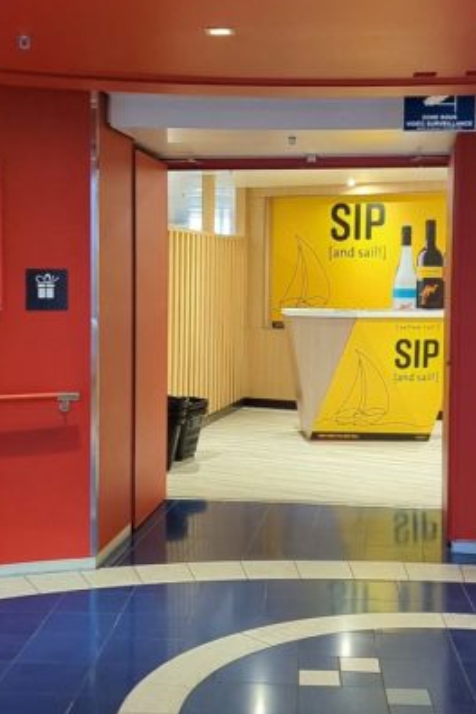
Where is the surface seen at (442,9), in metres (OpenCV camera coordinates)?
(0.85, -1.44, 4.41)

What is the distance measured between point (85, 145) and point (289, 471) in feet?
14.6

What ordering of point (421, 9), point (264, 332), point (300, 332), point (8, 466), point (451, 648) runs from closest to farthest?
point (421, 9) → point (451, 648) → point (8, 466) → point (300, 332) → point (264, 332)

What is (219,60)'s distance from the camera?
5453 millimetres

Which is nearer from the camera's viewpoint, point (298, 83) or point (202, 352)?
point (298, 83)

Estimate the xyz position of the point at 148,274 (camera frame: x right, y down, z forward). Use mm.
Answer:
(-673, -619, 7987)

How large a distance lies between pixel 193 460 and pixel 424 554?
3.81 m

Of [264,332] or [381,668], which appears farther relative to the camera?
[264,332]

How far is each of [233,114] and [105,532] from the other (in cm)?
285

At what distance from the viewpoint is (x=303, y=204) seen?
14.2m

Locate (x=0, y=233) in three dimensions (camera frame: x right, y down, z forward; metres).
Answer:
(-1.42, -0.74, 6.34)

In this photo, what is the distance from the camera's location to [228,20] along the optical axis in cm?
462

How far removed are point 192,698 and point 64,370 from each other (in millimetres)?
2539

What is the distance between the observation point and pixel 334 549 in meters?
7.20

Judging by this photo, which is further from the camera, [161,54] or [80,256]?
[80,256]

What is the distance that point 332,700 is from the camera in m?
4.67

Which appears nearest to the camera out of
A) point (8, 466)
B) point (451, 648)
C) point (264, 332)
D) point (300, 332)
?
point (451, 648)

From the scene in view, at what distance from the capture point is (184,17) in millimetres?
4577

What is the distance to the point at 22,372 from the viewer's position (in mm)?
6494

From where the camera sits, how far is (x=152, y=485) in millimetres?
8238

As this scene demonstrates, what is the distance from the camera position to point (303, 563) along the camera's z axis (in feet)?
22.4

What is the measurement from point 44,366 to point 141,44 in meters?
2.25

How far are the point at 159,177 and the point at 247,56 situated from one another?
9.43ft
